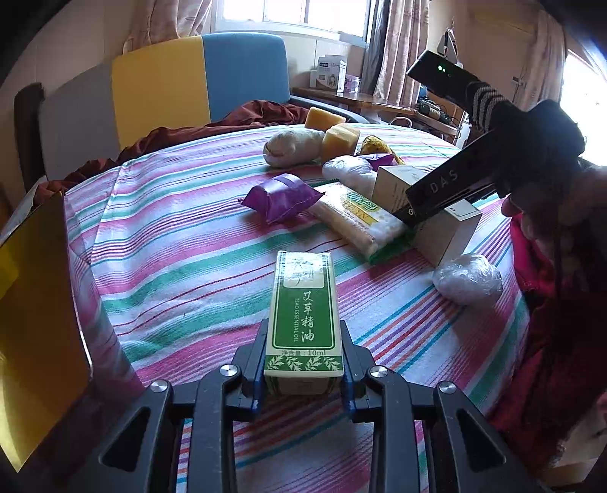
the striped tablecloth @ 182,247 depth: 17.1 cm
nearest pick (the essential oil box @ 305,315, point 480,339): The essential oil box @ 305,315
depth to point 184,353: 11.4 cm
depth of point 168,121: 65.0 cm
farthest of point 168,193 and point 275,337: Point 168,193
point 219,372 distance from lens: 7.3 cm
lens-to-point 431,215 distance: 15.1 cm
